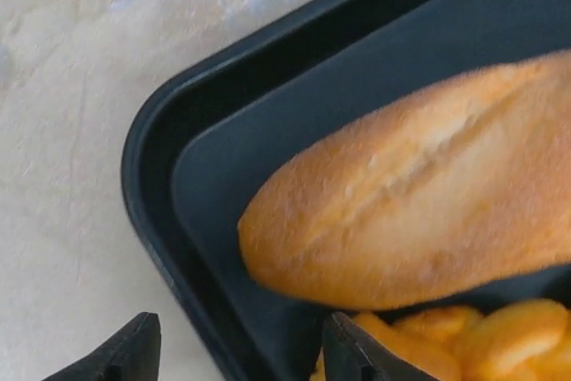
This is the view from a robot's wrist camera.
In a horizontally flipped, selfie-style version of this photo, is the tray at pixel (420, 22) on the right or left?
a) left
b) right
a

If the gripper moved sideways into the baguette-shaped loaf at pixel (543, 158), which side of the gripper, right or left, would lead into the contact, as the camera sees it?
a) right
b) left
a

